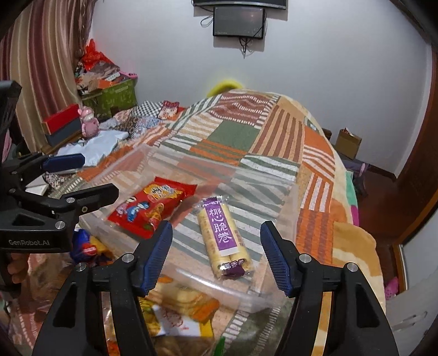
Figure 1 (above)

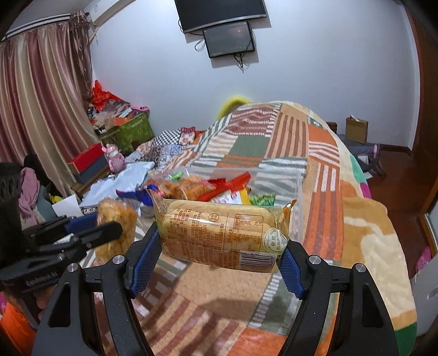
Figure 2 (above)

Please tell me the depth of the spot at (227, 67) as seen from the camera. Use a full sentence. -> The range from the camera to the spot at (227, 67) is 129.5cm.
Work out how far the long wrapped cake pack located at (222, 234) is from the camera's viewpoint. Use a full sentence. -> The camera sees the long wrapped cake pack located at (222, 234) at a depth of 8.6cm.
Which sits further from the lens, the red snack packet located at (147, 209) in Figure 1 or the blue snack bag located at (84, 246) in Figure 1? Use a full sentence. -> Between the blue snack bag located at (84, 246) in Figure 1 and the red snack packet located at (147, 209) in Figure 1, the one lying at greater depth is the red snack packet.
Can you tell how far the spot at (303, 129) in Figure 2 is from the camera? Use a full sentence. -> Relative to the camera, the spot at (303, 129) in Figure 2 sits at a depth of 52.7cm.
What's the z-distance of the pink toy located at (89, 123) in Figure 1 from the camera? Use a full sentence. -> Looking through the camera, the pink toy located at (89, 123) in Figure 1 is about 79.6cm away.
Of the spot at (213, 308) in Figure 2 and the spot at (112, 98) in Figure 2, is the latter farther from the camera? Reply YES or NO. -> YES
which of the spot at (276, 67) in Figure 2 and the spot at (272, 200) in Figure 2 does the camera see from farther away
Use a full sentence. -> Seen from the camera, of the spot at (276, 67) in Figure 2 and the spot at (272, 200) in Figure 2 the further one is the spot at (276, 67) in Figure 2.
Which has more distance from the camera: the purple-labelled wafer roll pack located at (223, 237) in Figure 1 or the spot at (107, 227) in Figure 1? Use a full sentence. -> When the spot at (107, 227) in Figure 1 and the purple-labelled wafer roll pack located at (223, 237) in Figure 1 are compared by camera distance, the farther is the purple-labelled wafer roll pack located at (223, 237) in Figure 1.
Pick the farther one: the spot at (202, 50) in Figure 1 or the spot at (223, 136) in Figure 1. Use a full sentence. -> Ranking the spot at (202, 50) in Figure 1 and the spot at (223, 136) in Figure 1 by depth, the farther comes out as the spot at (202, 50) in Figure 1.
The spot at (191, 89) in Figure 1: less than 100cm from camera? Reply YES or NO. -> NO
